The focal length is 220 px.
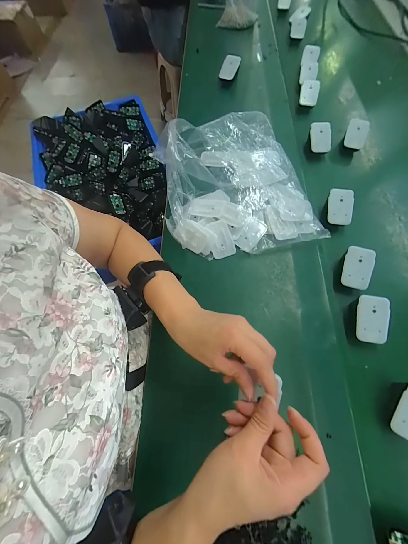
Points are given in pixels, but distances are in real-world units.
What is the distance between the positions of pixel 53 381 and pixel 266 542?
307 millimetres

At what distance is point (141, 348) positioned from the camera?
346 millimetres

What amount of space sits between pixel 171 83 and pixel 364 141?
124.3 centimetres

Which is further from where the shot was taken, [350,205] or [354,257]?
[350,205]

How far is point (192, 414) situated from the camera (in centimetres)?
32.6

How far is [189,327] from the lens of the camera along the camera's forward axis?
0.765ft

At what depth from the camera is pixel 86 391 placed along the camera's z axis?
0.600 feet

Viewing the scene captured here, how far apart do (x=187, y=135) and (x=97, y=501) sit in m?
0.488

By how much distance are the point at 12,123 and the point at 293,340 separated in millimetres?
2250

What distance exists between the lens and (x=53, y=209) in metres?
0.227

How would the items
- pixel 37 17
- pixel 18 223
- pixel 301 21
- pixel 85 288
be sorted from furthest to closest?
1. pixel 37 17
2. pixel 301 21
3. pixel 85 288
4. pixel 18 223

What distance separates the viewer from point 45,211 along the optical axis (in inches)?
8.56

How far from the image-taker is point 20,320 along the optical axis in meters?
0.151

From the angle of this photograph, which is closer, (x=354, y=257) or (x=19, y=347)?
(x=19, y=347)

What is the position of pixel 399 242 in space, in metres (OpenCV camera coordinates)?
(0.362, -0.054, 0.399)

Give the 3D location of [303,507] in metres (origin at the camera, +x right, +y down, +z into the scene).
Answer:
(0.122, 0.289, 0.265)

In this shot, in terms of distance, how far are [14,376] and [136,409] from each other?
206mm

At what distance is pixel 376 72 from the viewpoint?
0.637m

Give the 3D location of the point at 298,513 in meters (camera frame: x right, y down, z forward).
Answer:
(0.115, 0.293, 0.262)

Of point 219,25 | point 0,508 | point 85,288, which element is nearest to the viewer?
point 0,508

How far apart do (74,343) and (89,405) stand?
54mm

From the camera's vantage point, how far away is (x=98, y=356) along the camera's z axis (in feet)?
0.640
